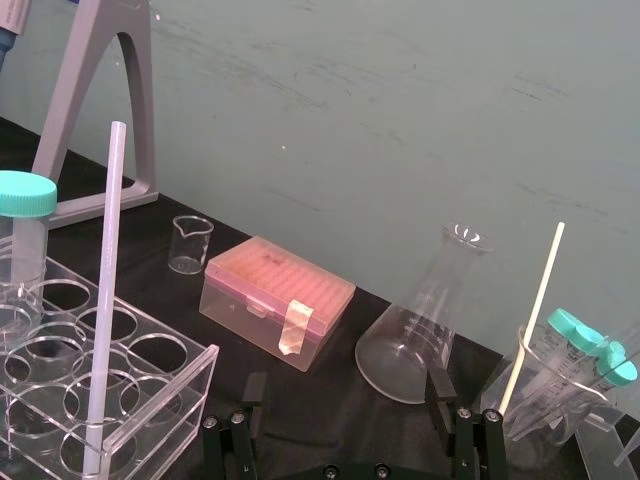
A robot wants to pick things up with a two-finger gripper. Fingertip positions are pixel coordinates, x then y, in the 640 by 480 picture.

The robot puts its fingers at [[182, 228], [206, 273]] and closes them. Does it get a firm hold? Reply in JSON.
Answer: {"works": true}

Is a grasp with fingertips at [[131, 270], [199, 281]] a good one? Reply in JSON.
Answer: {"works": false, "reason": "misses"}

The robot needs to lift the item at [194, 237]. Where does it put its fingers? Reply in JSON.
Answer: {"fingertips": [[158, 244], [218, 254]]}

